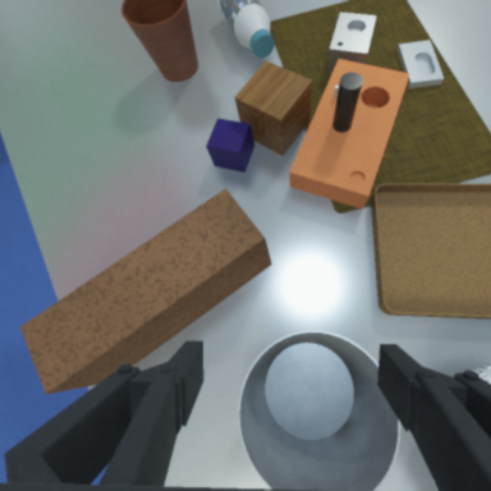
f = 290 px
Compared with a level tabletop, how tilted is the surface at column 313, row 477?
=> Approx. 88 deg
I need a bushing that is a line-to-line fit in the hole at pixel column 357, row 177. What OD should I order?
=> Approx. 1.5 centimeters
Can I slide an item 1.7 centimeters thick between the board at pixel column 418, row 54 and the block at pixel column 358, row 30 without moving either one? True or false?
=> True
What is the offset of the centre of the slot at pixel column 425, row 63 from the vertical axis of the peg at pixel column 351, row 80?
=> Approx. 15.8 centimeters
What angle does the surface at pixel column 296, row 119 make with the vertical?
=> Approx. 0 deg
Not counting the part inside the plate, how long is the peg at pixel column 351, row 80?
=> Approx. 5.8 centimeters
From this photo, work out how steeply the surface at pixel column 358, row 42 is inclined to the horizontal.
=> Approx. 0 deg
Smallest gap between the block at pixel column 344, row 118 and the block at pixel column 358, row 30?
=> Approx. 1.1 centimeters
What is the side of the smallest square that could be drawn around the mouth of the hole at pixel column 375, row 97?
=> Approx. 3.2 centimeters
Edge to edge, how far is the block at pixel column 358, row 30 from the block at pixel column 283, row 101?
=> Approx. 8.1 centimeters
